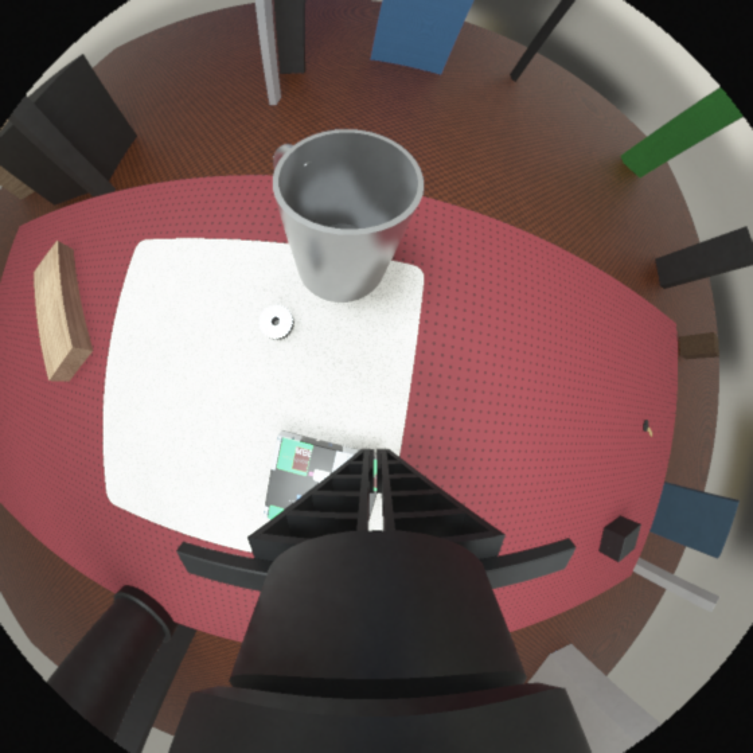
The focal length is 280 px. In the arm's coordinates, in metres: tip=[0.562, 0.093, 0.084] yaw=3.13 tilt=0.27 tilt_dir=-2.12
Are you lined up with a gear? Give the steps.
Gear: pixel (274, 316)
Spot straight below the gripper: (360, 432)
Offset right in the picture ≈ -0.068 m
Offset up in the picture ≈ 0.092 m
Picture right, in the arm's axes = (cos(yaw), sin(yaw)) = (cos(3.13), sin(3.13)) = (-1.000, 0.012)
Picture up, in the arm's axes = (-sin(yaw), cos(yaw)) = (-0.012, -1.000)
Move = offset right · picture right + offset up · picture up = -0.068 · (-1.000, 0.012) + 0.092 · (-0.012, -1.000) = (0.067, -0.093) m
Goal = tip + move = (0.562, 0.093) + (0.067, -0.093) = (0.629, 0.000) m
Distance to move = √(0.067² + (-0.093)²) = 0.115 m
Lined up (within 0.02 m)? 0.115 ≥ 0.02, so no
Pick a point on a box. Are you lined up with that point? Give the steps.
Box: pixel (303, 468)
Spot straight below the gripper: (360, 432)
Offset right in the picture ≈ -0.046 m
Offset up in the picture ≈ -0.023 m
Picture right, in the arm's axes = (cos(yaw), sin(yaw)) = (cos(3.13), sin(3.13)) = (-1.000, 0.012)
Picture up, in the arm's axes = (-sin(yaw), cos(yaw)) = (-0.012, -1.000)
Move = offset right · picture right + offset up · picture up = -0.046 · (-1.000, 0.012) + (-0.023) · (-0.012, -1.000) = (0.046, 0.022) m
Goal = tip + move = (0.562, 0.093) + (0.046, 0.022) = (0.608, 0.115) m
Distance to move = √(0.046² + 0.022²) = 0.051 m
Lined up (within 0.02 m)? 0.051 ≥ 0.02, so no
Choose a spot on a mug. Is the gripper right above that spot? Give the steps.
Mug: pixel (344, 198)
Spot straight below the gripper: (360, 432)
Offset right in the picture ≈ -0.017 m
Offset up in the picture ≈ 0.181 m
Picture right, in the arm's axes = (cos(yaw), sin(yaw)) = (cos(3.13), sin(3.13)) = (-1.000, 0.012)
Picture up, in the arm's axes = (-sin(yaw), cos(yaw)) = (-0.012, -1.000)
Move = offset right · picture right + offset up · picture up = -0.017 · (-1.000, 0.012) + 0.181 · (-0.012, -1.000) = (0.015, -0.181) m
Goal = tip + move = (0.562, 0.093) + (0.015, -0.181) = (0.577, -0.088) m
Distance to move = √(0.015² + (-0.181)²) = 0.182 m
Lined up (within 0.02 m)? 0.182 ≥ 0.02, so no
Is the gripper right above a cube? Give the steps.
Cube: pixel (619, 538)
Spot straight below the gripper: (360, 432)
Offset right in the picture ≈ 0.349 m
Offset up in the picture ≈ -0.182 m
Picture right, in the arm's axes = (cos(yaw), sin(yaw)) = (cos(3.13), sin(3.13)) = (-1.000, 0.012)
Picture up, in the arm's axes = (-sin(yaw), cos(yaw)) = (-0.012, -1.000)
Move = offset right · picture right + offset up · picture up = 0.349 · (-1.000, 0.012) + (-0.182) · (-0.012, -1.000) = (-0.347, 0.186) m
Goal = tip + move = (0.562, 0.093) + (-0.347, 0.186) = (0.215, 0.279) m
Distance to move = √((-0.347)² + 0.186²) = 0.394 m
Lined up (within 0.02 m)? 0.394 ≥ 0.02, so no
